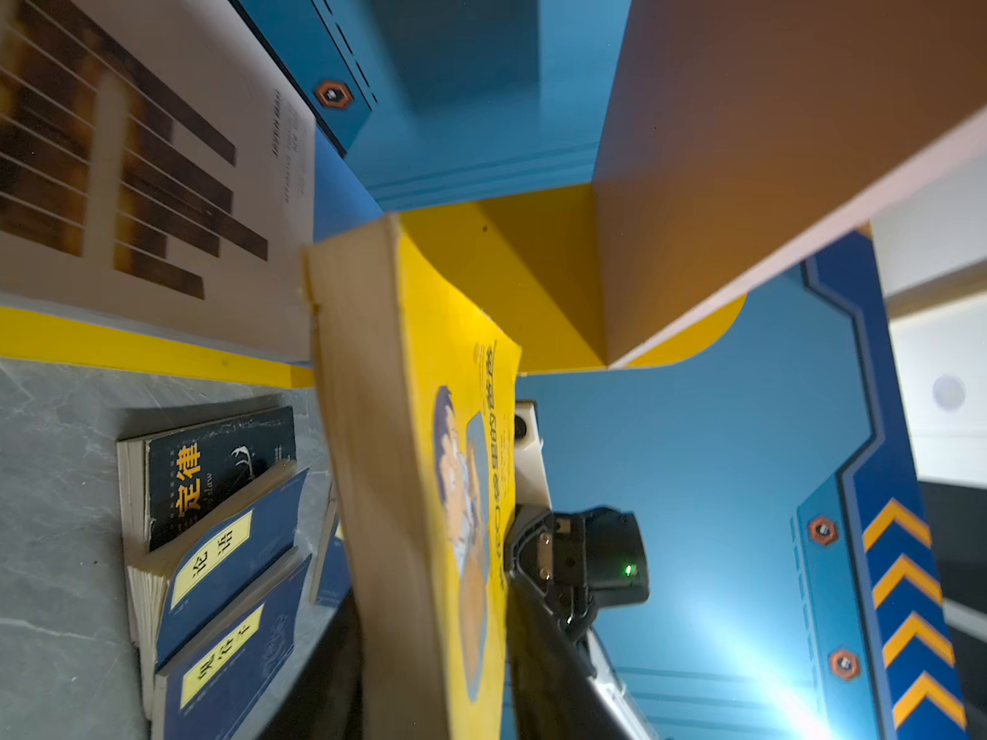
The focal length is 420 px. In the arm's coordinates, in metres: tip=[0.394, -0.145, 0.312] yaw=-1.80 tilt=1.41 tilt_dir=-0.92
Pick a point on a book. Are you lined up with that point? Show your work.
Book: pixel (417, 363)
Spot straight below the gripper: (6, 593)
Error right in the picture ≈ -0.038 m (as if seen from straight overhead; perspective puts the point's pixel right of the landing spot)
Error up in the picture ≈ 0.039 m
Picture right, in the arm's axes = (cos(yaw), sin(yaw)) = (cos(-1.80), sin(-1.80)) = (-0.227, -0.974)
Picture up, in the arm's axes = (-sin(yaw), cos(yaw)) = (0.974, -0.227)
Move = error right × picture right + error up × picture up = -0.038 × (-0.227, -0.974) + 0.039 × (0.974, -0.227) = (0.047, 0.028) m
New position = tip + move = (0.394, -0.145) + (0.047, 0.028) = (0.441, -0.117) m
Length of the move = √(0.047² + 0.028²) = 0.055 m
Lined up (within 0.02 m)? 0.055 ≥ 0.02, so no
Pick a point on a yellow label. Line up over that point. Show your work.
Yellow label: pixel (199, 674)
Spot straight below the gripper: (6, 593)
Error right in the picture ≈ 0.259 m
Error up in the picture ≈ -0.079 m
Picture right, in the arm's axes = (cos(yaw), sin(yaw)) = (cos(-1.80), sin(-1.80)) = (-0.227, -0.974)
Picture up, in the arm's axes = (-sin(yaw), cos(yaw)) = (0.974, -0.227)
Move = error right × picture right + error up × picture up = 0.259 × (-0.227, -0.974) + (-0.079) × (0.974, -0.227) = (-0.136, -0.234) m
New position = tip + move = (0.394, -0.145) + (-0.136, -0.234) = (0.258, -0.379) m
Length of the move = √((-0.136)² + (-0.234)²) = 0.271 m
Lined up before moving (within 0.02 m)? 0.271 ≥ 0.02, so no
